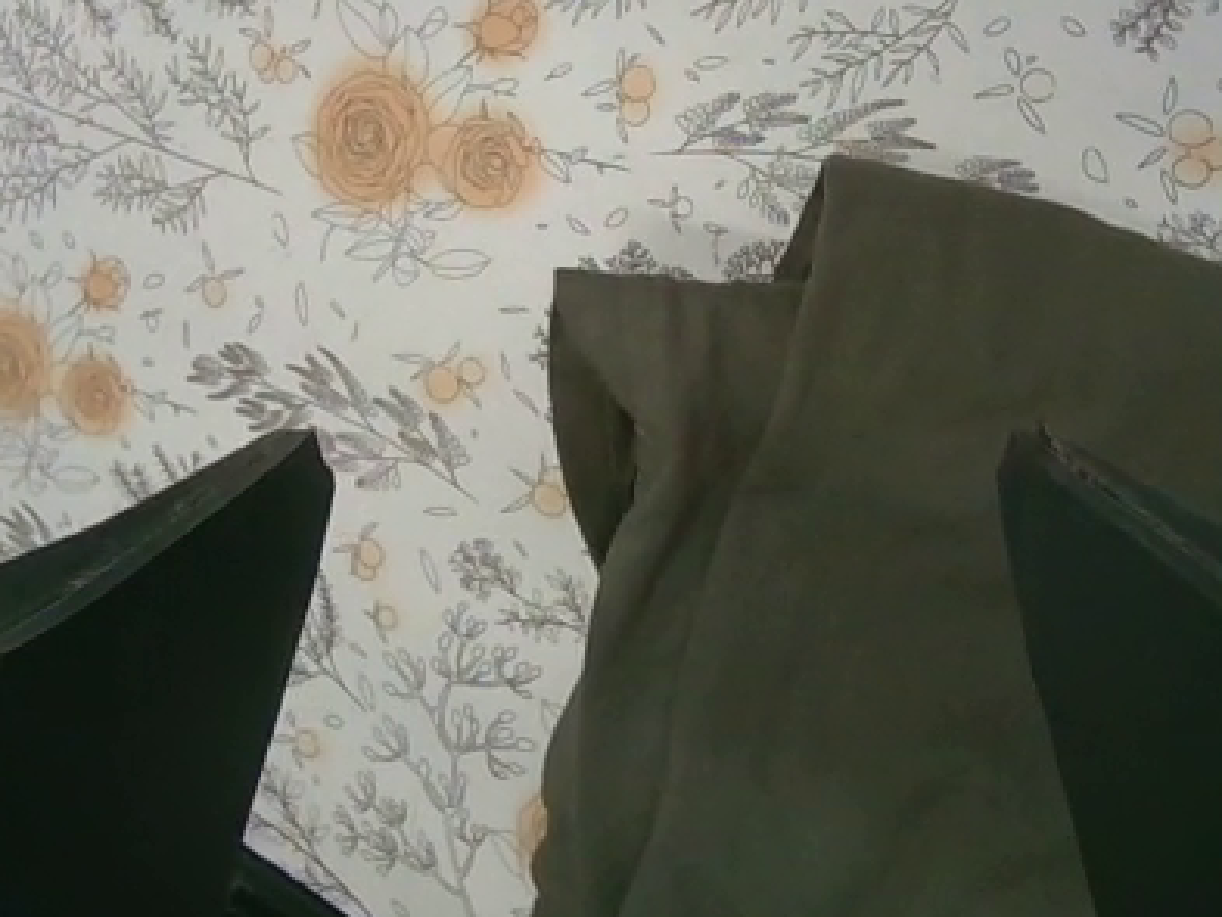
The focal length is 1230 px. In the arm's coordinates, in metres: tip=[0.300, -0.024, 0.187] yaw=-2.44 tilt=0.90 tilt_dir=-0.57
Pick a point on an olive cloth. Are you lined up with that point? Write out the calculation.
Olive cloth: at (813, 837)
Spot straight below the gripper: (879, 372)
Error right in the image ≈ -0.014 m
Error up in the image ≈ -0.110 m
Image right, in the arm's axes = (cos(yaw), sin(yaw)) = (cos(-2.44), sin(-2.44)) = (-0.764, -0.645)
Image up, in the arm's axes = (-sin(yaw), cos(yaw)) = (0.645, -0.764)
Move = error right × image right + error up × image up = -0.014 × (-0.764, -0.645) + (-0.110) × (0.645, -0.764) = (-0.060, 0.093) m
New position = tip + move = (0.300, -0.024) + (-0.060, 0.093) = (0.240, 0.069) m
Distance to move = √((-0.060)² + 0.093²) = 0.111 m
Lined up (within 0.02 m)? 0.111 ≥ 0.02, so no
